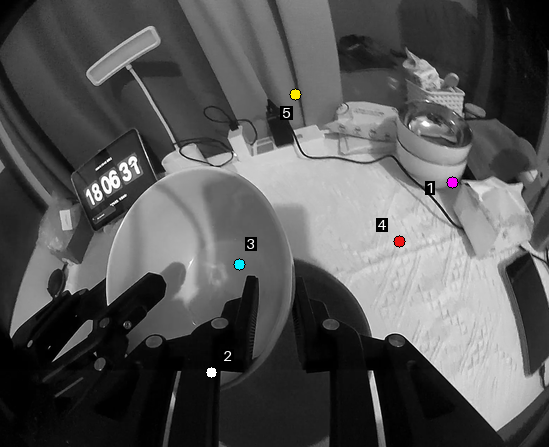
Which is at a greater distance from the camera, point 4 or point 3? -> point 4
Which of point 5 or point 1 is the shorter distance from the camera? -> point 1
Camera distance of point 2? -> approximately 5 cm
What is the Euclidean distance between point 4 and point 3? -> approximately 20 cm
